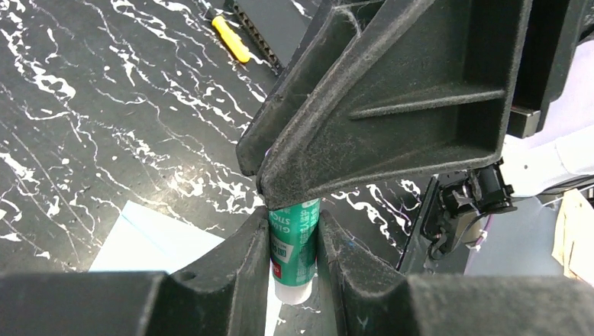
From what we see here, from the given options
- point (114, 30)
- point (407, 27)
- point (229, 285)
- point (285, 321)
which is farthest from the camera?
point (114, 30)

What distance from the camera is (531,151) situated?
0.47 metres

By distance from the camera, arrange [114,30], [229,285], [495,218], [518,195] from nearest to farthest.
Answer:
[229,285] < [114,30] < [518,195] < [495,218]

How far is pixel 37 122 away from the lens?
1.212ft

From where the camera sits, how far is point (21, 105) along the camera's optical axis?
0.37 m

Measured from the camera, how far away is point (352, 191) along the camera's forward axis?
1.764 feet

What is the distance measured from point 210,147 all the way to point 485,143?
38.7 centimetres

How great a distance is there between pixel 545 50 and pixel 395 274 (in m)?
0.09

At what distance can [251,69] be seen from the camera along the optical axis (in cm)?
53.6

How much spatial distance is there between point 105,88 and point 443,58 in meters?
0.43

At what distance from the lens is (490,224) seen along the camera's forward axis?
0.67m

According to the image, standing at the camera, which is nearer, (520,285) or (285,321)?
(520,285)

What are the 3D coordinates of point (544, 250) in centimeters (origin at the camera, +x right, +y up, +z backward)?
(55.8, -18.5, -72.8)

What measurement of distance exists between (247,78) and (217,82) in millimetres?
52

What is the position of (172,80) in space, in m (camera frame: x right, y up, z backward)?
(-0.174, 0.122, -0.464)

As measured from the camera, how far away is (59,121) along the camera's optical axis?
0.38m

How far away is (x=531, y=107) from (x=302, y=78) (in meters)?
0.08

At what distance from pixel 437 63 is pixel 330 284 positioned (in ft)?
0.25

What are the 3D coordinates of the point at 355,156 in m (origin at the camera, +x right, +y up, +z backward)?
(0.019, 0.003, -0.106)

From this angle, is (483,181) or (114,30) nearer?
(114,30)

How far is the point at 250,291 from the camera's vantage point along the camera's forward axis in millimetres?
80

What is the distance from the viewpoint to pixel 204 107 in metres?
0.47

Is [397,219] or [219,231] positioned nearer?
[219,231]
